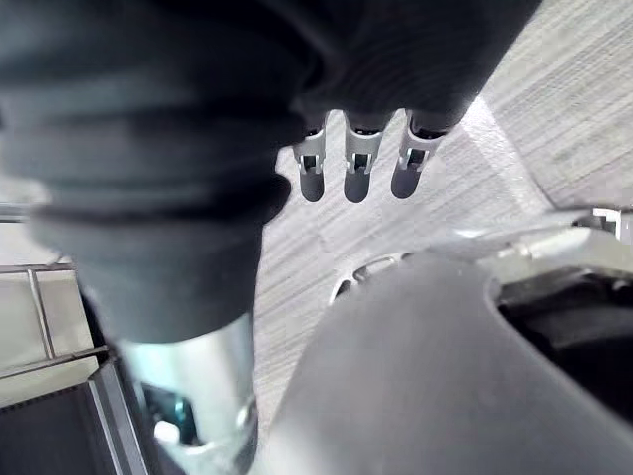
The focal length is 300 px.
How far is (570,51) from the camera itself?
48.7 centimetres

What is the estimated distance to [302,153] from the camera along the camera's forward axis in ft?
0.48

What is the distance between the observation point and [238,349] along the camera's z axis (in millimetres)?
75

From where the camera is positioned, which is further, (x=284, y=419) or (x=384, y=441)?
(x=284, y=419)

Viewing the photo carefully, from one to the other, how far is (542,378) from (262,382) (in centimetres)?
83.9

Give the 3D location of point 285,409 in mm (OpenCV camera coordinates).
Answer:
(-13, 72, 125)

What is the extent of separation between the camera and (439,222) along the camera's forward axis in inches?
23.03

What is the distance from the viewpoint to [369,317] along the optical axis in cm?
13.8

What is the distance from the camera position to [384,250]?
2.100 feet

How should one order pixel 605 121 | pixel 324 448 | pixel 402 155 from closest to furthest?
1. pixel 324 448
2. pixel 402 155
3. pixel 605 121

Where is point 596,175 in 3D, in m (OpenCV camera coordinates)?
(0.428, -0.095, 0.472)

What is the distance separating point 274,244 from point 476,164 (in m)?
0.48

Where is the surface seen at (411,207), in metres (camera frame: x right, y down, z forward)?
(0.190, -0.060, 0.612)

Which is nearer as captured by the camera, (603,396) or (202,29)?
(202,29)

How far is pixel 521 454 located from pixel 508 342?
0.03 m

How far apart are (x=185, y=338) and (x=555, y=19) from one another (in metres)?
0.70

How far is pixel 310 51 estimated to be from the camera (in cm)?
5.5

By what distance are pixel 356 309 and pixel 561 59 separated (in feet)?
1.96

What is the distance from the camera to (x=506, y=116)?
53.3 cm

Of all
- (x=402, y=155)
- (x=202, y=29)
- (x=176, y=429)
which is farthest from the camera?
(x=402, y=155)

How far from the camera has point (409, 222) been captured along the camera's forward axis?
0.61 meters

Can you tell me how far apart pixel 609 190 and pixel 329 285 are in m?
0.51

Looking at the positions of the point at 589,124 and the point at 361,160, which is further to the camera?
the point at 589,124
